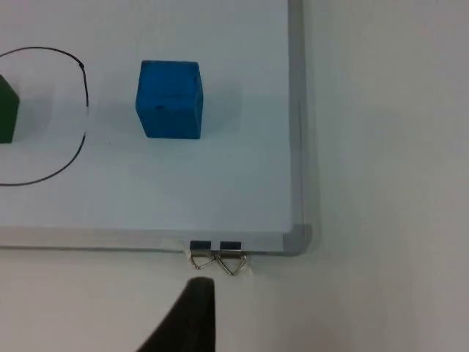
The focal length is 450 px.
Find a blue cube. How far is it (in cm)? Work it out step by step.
Position in the image: (170, 94)
Edge pixels: (168, 138), (170, 62)
Apparent size = √((170 − 168)² + (138 − 62)²) = 76 px
Real size ≈ 6.7 cm
Depth = focal length × real size ÷ apparent size = 450 × 6.7 ÷ 76 = 39.7 cm
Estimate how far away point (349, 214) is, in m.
0.380
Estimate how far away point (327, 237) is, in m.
0.373
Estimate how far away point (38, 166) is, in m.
0.408
